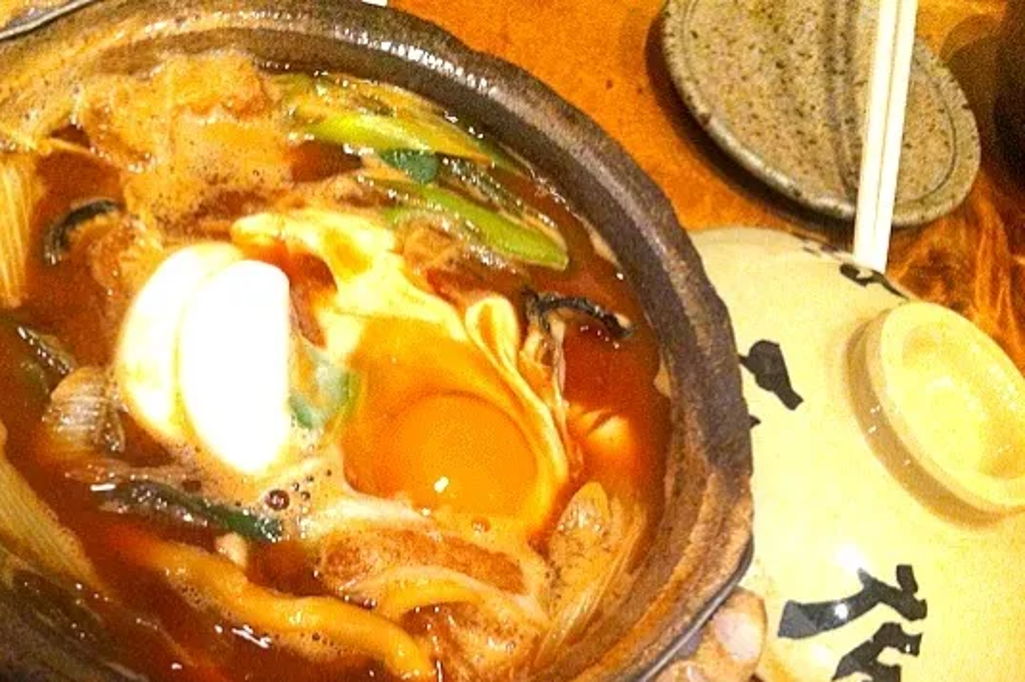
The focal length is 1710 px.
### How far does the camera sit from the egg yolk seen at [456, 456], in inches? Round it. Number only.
17

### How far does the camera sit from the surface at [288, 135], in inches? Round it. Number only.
18

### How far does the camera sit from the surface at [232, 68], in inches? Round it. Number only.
18

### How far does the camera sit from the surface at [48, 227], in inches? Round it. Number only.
17

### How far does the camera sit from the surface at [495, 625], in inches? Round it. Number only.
16

